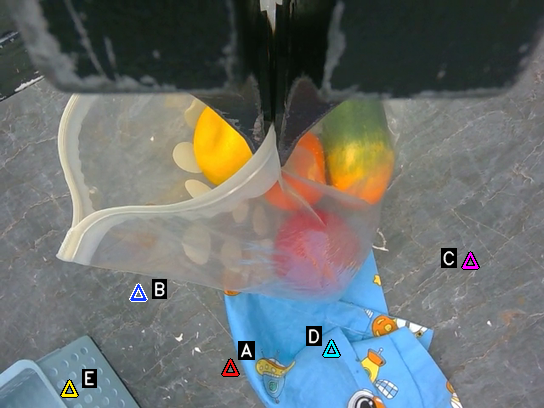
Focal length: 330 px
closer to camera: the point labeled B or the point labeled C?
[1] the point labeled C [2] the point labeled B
1

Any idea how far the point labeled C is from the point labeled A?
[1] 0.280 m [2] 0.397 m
1

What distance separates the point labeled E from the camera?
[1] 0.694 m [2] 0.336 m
2

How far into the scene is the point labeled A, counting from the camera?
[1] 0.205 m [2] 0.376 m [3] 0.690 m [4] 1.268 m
2

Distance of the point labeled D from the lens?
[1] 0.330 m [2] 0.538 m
1

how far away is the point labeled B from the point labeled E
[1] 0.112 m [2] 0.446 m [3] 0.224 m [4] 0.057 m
1

